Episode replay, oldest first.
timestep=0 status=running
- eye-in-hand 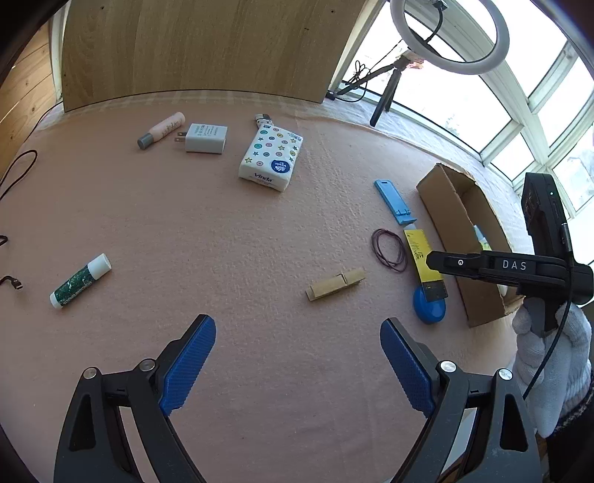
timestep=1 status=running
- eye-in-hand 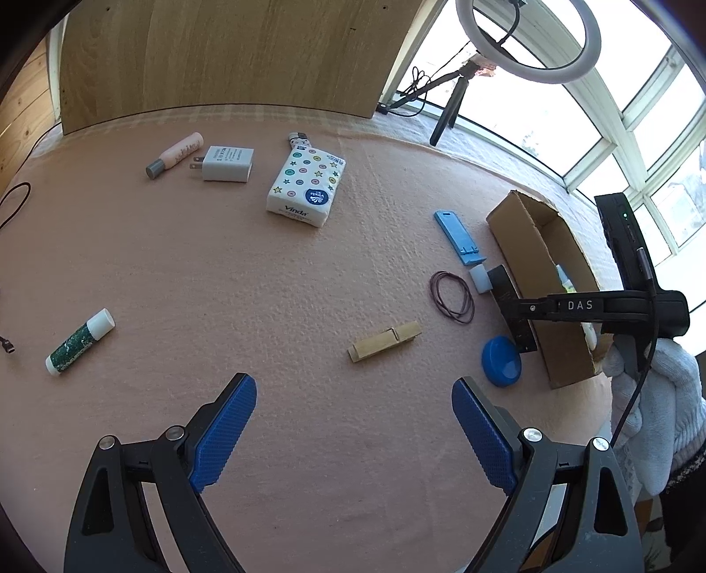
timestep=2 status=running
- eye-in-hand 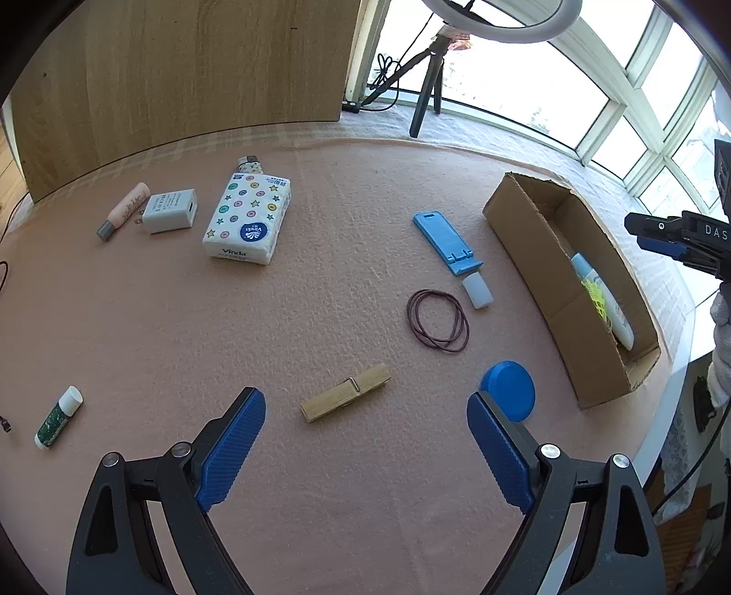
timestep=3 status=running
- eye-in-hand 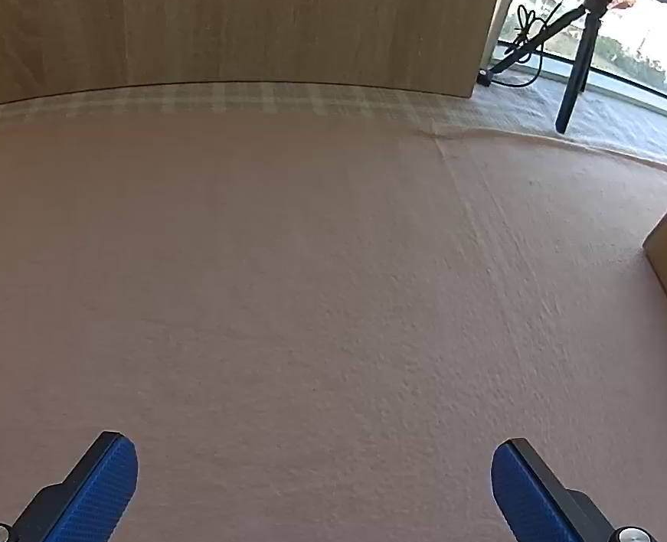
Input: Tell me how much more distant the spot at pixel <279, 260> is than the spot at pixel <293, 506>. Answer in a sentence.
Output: The spot at pixel <279, 260> is 9.7 centimeters farther back.
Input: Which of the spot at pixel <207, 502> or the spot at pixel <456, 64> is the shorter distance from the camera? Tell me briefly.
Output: Closer: the spot at pixel <207, 502>
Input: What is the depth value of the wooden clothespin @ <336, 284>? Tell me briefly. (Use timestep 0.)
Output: Approximately 19.9 centimeters.
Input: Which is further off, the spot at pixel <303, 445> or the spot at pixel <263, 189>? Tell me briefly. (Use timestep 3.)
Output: the spot at pixel <263, 189>
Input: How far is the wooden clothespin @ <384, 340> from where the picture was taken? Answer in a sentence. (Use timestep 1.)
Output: It's 19.3 centimeters away.
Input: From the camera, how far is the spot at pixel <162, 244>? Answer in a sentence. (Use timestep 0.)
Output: That's 17.4 centimeters.
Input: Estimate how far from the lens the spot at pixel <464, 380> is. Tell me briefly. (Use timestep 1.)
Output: Close to 10.2 centimeters.
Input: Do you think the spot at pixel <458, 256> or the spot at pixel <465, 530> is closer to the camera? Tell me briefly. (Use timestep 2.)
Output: The spot at pixel <465, 530>, it seems.
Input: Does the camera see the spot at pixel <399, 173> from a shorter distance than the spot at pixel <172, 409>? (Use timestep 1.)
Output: No.
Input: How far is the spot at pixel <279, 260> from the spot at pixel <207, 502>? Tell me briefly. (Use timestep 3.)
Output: About 16.3 centimeters, straight-line.
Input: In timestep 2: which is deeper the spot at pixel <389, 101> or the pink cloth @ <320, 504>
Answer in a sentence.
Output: It would be the spot at pixel <389, 101>.
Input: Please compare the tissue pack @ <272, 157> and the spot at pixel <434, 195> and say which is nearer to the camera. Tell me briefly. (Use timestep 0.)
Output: Going with the tissue pack @ <272, 157>.
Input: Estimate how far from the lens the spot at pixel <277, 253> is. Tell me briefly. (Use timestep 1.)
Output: 20.9 centimeters or so.
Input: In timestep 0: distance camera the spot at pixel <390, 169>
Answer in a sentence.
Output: It's about 34.9 centimeters away.
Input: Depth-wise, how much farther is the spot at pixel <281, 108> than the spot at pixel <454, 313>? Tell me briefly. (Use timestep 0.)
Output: 8.9 centimeters behind.
